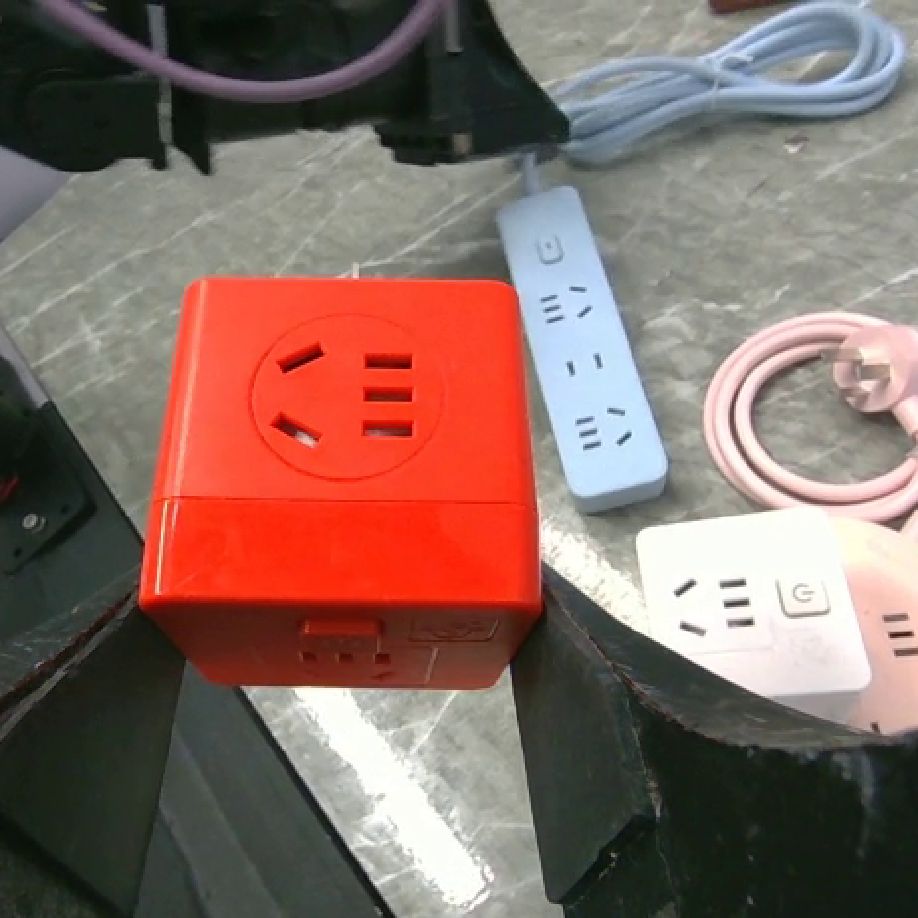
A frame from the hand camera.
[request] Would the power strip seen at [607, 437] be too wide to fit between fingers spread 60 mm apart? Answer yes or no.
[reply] no
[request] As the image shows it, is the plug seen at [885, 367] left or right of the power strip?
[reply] right
